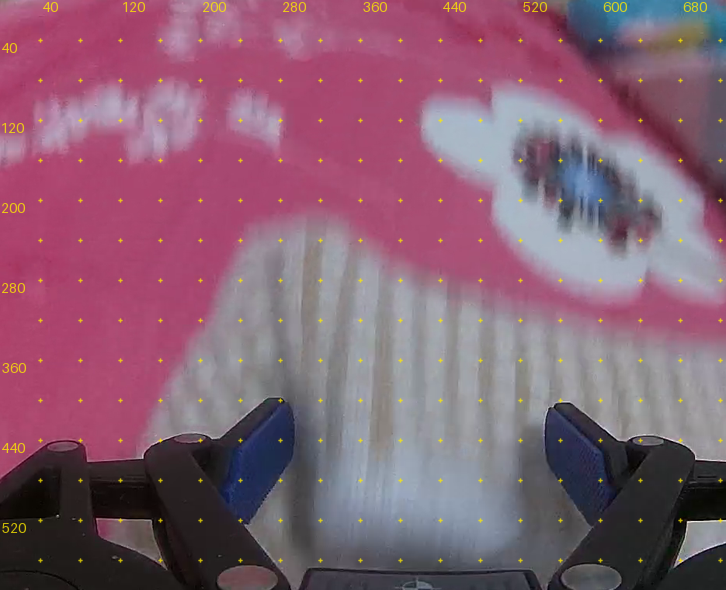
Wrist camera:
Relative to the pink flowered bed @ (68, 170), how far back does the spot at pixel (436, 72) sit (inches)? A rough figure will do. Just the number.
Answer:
8
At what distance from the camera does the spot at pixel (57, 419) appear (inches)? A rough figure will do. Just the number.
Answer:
7
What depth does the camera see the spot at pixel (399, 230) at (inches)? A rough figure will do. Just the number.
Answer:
11
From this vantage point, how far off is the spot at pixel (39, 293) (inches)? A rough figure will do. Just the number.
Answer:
8
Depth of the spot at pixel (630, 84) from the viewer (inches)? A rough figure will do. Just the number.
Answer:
19
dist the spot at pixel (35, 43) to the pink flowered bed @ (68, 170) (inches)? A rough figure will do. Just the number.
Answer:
6
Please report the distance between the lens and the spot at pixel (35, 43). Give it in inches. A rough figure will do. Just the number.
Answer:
13
